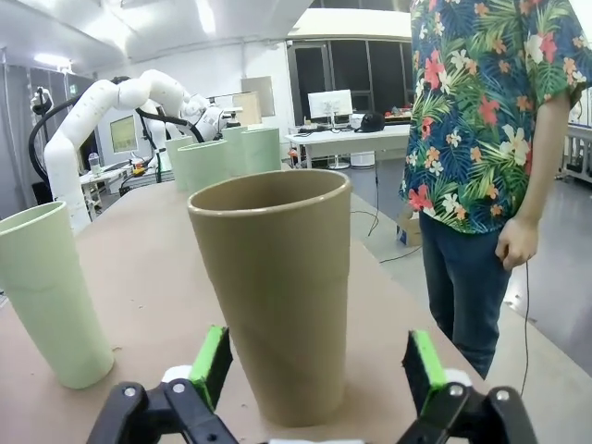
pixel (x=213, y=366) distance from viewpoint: 0.11 metres
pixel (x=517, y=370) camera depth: 1.13 metres
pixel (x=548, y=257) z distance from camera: 1.89 metres
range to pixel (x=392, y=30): 5.56 metres
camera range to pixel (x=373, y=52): 5.87 metres
